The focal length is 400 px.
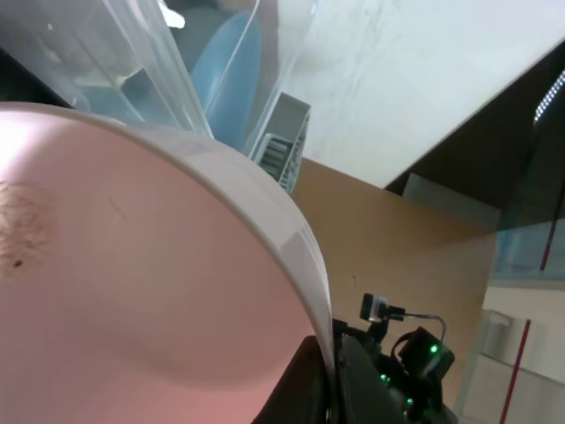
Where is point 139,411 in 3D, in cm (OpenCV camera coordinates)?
(-5.1, 7.2, 14.9)

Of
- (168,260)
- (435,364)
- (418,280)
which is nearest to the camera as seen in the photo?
(168,260)

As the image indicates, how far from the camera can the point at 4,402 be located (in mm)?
137

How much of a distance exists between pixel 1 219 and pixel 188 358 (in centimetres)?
7.6

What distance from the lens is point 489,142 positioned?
78.9 cm

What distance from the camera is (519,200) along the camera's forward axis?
1.033m

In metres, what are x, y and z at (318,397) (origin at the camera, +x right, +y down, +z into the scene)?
(0.006, 0.031, 0.066)

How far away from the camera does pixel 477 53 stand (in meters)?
0.517

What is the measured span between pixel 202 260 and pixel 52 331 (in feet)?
0.189

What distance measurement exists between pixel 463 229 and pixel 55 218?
4.096 ft

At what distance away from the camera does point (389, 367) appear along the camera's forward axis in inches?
22.60

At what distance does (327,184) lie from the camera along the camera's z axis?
1.231 m

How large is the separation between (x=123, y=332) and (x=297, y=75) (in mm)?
686

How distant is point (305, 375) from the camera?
7.3 cm

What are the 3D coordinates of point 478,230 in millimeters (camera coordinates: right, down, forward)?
(622, 60, 1202)

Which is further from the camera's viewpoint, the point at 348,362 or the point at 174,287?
the point at 174,287

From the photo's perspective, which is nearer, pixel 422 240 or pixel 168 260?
pixel 168 260

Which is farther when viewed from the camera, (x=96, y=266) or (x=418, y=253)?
(x=418, y=253)

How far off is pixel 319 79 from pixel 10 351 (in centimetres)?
69.4

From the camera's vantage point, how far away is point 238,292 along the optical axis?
0.467ft

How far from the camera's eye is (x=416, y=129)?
787mm

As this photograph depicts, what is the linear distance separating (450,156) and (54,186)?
3.080 ft

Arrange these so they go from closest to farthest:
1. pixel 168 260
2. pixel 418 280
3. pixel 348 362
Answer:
1. pixel 348 362
2. pixel 168 260
3. pixel 418 280
